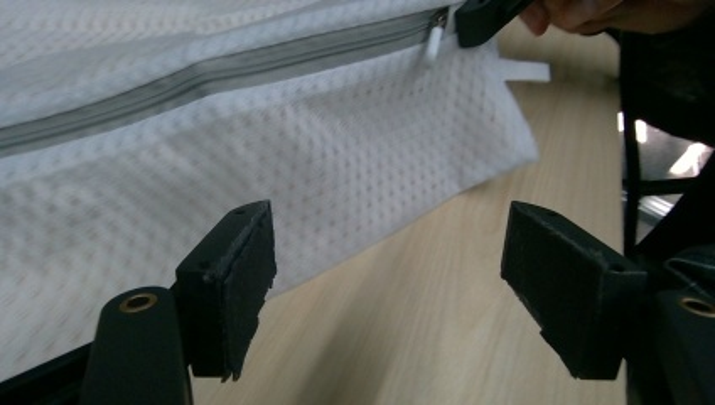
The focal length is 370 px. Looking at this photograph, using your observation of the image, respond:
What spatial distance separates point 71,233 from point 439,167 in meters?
0.160

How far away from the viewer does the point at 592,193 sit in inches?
8.35

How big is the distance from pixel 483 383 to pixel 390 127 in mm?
119

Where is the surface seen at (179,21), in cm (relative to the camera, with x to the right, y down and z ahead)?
(-10.6, -10.8, 21.6)

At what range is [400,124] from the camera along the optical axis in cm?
18.4

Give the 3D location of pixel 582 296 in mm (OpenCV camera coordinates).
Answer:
(44, 18, 71)

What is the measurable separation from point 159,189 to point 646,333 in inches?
6.06

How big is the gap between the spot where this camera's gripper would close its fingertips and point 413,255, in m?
0.052

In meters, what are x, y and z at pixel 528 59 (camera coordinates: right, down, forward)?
(0.135, -0.113, 0.288)

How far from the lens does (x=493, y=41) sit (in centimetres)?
18.7

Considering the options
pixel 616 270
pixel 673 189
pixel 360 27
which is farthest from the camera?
pixel 673 189

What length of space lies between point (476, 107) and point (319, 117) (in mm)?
82

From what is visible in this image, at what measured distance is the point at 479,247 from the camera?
0.172 metres

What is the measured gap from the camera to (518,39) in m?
0.305

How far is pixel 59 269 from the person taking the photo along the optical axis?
126 mm

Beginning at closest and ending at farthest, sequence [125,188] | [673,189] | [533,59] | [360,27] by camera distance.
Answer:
[125,188] < [360,27] < [533,59] < [673,189]

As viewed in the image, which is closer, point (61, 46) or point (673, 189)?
point (61, 46)

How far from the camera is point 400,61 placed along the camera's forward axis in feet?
0.567

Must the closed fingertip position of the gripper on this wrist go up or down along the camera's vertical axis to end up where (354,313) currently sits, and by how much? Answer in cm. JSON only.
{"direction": "down", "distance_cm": 3.5}

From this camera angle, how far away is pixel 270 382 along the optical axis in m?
0.121

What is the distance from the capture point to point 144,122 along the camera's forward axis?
0.474ft

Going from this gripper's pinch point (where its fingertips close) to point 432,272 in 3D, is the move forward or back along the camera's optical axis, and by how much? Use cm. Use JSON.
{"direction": "forward", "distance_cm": 4.5}

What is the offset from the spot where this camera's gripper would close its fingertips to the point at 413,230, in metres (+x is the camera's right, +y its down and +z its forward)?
(0.016, 0.005, 0.056)

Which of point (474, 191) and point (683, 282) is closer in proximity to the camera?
point (474, 191)

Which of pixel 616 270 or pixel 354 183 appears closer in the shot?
pixel 616 270

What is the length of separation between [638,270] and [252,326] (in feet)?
0.254

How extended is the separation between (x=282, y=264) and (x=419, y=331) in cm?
6.0
